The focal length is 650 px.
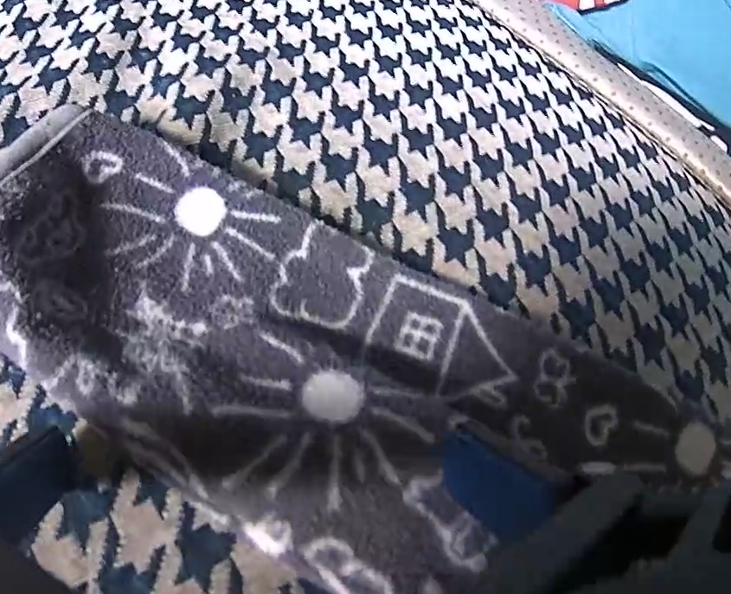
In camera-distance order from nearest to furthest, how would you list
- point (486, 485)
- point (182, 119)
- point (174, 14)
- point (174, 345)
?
point (486, 485) → point (174, 345) → point (182, 119) → point (174, 14)

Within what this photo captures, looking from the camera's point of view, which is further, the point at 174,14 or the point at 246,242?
the point at 174,14

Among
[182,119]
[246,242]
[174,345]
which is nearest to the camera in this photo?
[174,345]

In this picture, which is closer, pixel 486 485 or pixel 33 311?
pixel 486 485

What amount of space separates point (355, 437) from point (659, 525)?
0.316 feet

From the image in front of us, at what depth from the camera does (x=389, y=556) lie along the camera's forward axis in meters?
0.15

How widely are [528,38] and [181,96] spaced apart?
0.22 m

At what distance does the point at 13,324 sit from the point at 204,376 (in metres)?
0.05

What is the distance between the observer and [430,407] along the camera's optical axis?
0.18 metres

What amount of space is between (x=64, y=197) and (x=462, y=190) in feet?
0.50

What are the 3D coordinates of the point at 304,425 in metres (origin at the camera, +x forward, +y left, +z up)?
(0.167, 0.015, -0.034)

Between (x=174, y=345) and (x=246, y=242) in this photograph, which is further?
(x=246, y=242)

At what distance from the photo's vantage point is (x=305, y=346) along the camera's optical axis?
18.5 centimetres

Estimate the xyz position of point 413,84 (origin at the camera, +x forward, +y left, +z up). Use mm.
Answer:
(295, -24, 100)

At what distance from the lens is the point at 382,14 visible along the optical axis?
332 millimetres

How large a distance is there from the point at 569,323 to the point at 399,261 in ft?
0.22

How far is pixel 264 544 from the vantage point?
0.491ft

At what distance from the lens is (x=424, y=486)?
163mm

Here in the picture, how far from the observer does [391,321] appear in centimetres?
20.5

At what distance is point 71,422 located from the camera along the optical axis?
0.511 feet

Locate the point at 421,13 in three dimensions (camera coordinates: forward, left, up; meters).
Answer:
(0.346, -0.036, 0.162)

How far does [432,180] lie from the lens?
0.840 feet
